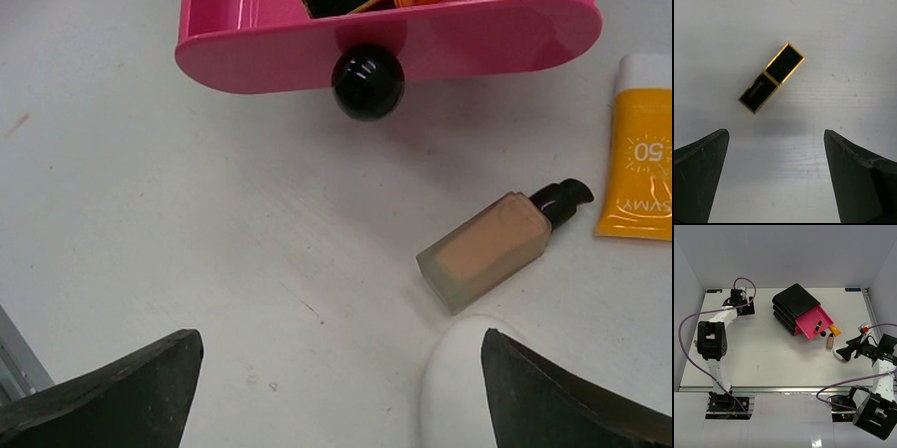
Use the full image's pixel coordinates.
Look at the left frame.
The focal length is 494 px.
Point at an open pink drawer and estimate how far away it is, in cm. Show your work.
Location: (386, 38)
Edges: (175, 50), (587, 50)
Apparent span = 587 − 175 = 412 px
Actual span ≈ 17.2 cm
Depth = focal length × actual span / apparent span = 494 × 17.2 / 412 = 20.6 cm
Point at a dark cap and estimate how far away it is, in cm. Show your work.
Location: (563, 202)
Edges: (552, 184), (575, 213)
Apparent span = √((575 − 552)² + (213 − 184)²) = 37 px
Actual span ≈ 2.0 cm
Depth = focal length × actual span / apparent span = 494 × 2.0 / 37 = 26.7 cm
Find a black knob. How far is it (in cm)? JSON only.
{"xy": [367, 81], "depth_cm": 19.4}
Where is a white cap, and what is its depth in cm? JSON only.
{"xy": [649, 72], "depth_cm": 28.5}
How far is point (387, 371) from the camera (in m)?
0.28
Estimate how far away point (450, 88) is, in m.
0.34
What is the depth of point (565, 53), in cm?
19.8
